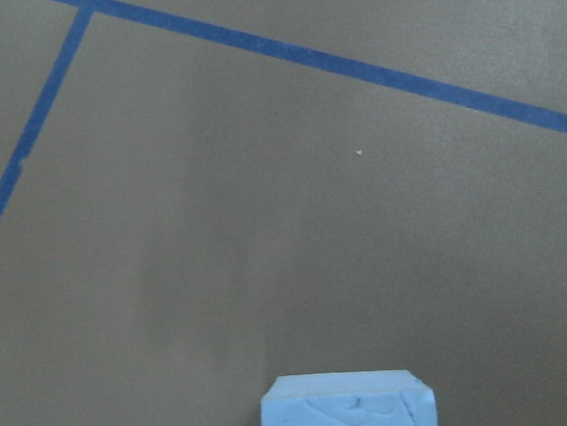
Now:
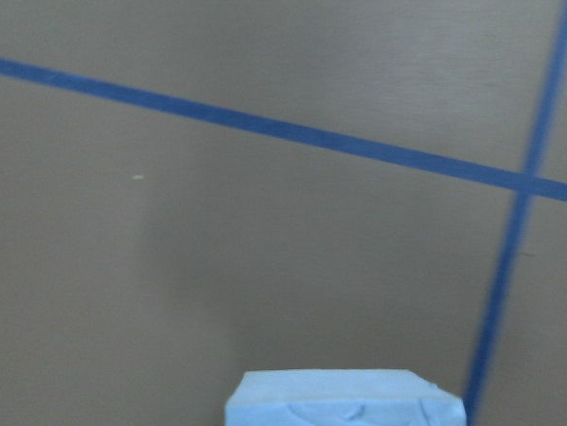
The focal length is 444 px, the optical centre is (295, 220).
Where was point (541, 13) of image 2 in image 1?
out of view
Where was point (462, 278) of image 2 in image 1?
out of view
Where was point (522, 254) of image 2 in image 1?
out of view
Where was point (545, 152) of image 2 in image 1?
out of view
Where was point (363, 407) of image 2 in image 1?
moved
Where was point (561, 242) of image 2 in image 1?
out of view
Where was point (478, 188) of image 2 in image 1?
out of view
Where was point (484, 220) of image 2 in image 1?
out of view
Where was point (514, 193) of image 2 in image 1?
out of view
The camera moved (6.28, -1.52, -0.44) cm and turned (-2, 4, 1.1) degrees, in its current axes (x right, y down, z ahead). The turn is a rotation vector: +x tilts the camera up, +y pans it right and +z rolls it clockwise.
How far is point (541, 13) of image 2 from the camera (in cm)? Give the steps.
In image 1: out of view, so can't triangulate
Depth by eye ≈ 24.5 cm
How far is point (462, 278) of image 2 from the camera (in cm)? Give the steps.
In image 1: out of view, so can't triangulate
Depth by eye ≈ 22.7 cm
